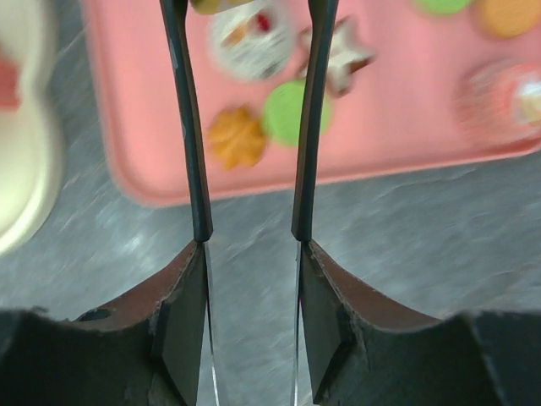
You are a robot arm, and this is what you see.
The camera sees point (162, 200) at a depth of 0.254 m.
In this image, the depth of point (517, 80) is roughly 0.222 m.
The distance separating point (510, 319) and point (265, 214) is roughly 0.229 m.
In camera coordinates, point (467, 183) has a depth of 0.259 m.
